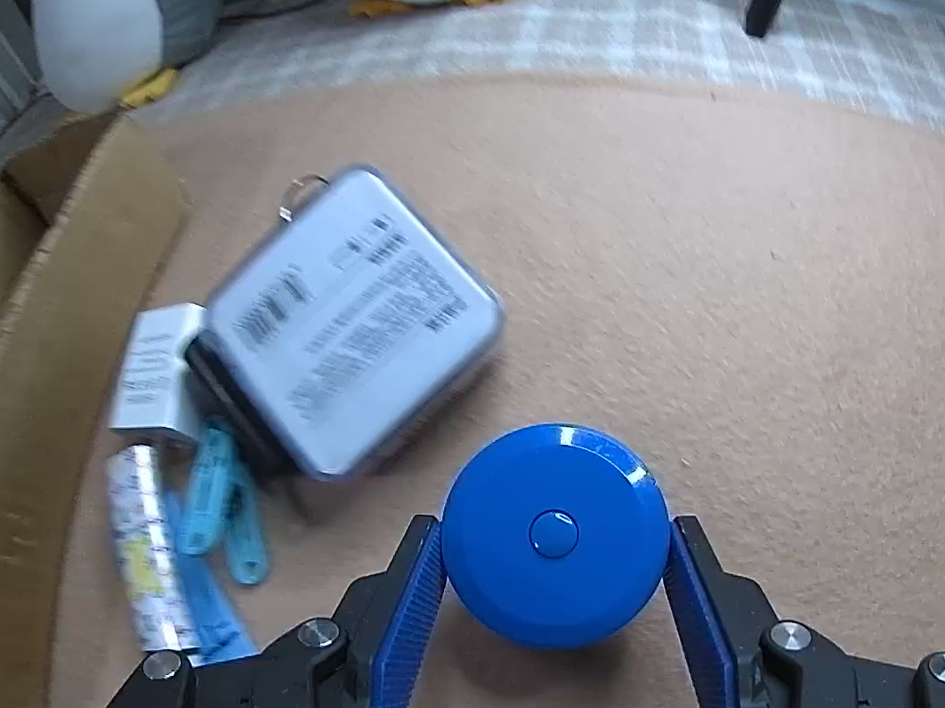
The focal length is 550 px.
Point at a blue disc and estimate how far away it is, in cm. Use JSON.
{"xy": [552, 522], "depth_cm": 10.7}
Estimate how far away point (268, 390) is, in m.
0.136
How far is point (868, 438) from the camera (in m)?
0.151
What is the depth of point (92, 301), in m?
0.157
